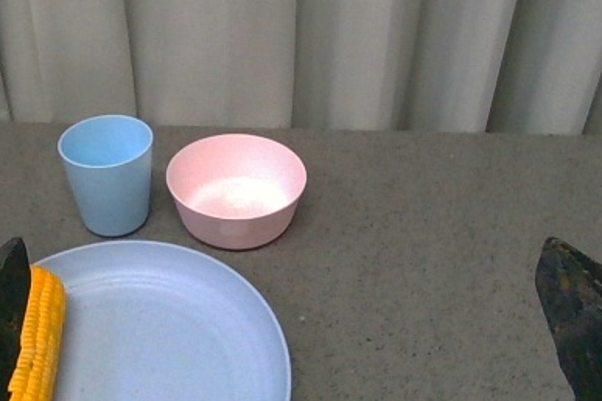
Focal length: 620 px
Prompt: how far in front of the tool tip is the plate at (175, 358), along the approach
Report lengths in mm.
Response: 203

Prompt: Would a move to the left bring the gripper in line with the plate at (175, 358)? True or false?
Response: true

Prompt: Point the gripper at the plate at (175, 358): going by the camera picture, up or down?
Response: down

